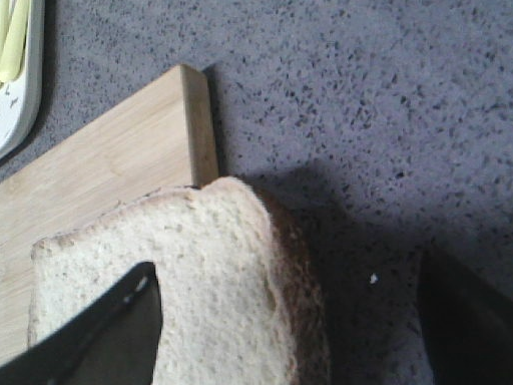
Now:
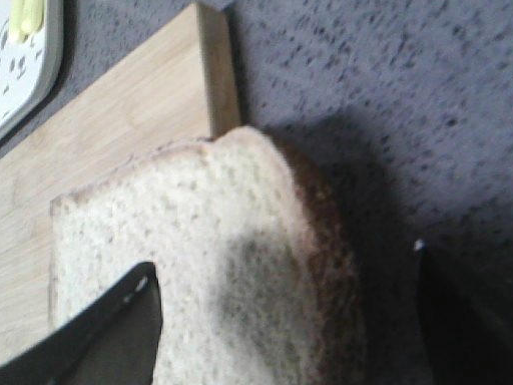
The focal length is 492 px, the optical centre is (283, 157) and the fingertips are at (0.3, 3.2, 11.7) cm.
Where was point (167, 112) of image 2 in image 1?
[151, 162]
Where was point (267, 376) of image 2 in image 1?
out of view
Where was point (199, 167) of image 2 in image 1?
[186, 212]
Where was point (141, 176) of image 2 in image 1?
[128, 220]
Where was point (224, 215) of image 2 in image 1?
[208, 254]
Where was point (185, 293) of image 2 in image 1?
[170, 326]
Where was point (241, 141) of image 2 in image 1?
[225, 189]
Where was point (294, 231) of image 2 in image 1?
[271, 266]
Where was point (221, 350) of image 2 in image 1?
[204, 376]
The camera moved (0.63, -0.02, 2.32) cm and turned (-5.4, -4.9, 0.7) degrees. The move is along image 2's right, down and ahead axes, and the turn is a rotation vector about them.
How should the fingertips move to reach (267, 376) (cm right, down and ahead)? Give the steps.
In image 1: out of view, so can't triangulate
Estimated depth ≈ 12.0 cm
Right of the camera = (x - centre x) * depth / focal length = (267 - 283) * 12.0 / 492 = -0.4 cm
Down from the camera = (y - centre y) * depth / focal length = (376 - 157) * 12.0 / 492 = 5.3 cm
Offset = (right, down, depth) - fingertips = (-0.4, 5.3, 12.0) - (0.3, 3.2, 11.7) = (-0.7, 2.1, 0.3) cm
Would the fingertips close on that exact spot? no
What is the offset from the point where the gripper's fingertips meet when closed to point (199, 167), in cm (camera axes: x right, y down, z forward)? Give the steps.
In image 1: (186, 212)
Lens distortion: small
Without the rotation = (186, 212) rotated by (5.4, 4.9, -0.7) degrees = (230, 166)
Parallax in x = 230 - 199 = 31 px
Pixels from centre = 230 - 283 = -53 px
Depth = (focal length * move right - pixels from centre * move ahead) / parallax = (492 * 0.63 - (-53) * 2.32) / 31 = (309.96 - (-122.96)) / 31 = 432.92 / 31 = 14.0 cm
Right of the camera = (x - centre x) * depth / focal length = (199 - 283) * 14.0 / 492 = -2.4 cm
Down from the camera = (y - centre y) * depth / focal length = (167 - 157) * 14.0 / 492 = 0.3 cm
Offset = (right, down, depth) - fingertips = (-2.4, 0.3, 14.0) - (0.3, 3.2, 11.7) = (-2.7, -2.9, 2.3) cm
Would the fingertips close on that exact spot? no
